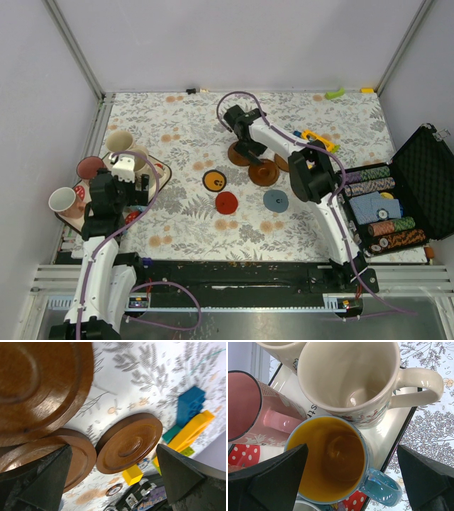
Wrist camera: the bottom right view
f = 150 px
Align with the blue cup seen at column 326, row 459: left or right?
left

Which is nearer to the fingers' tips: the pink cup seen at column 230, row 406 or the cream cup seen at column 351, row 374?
cream cup

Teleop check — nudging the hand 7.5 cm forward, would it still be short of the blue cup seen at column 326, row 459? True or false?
false

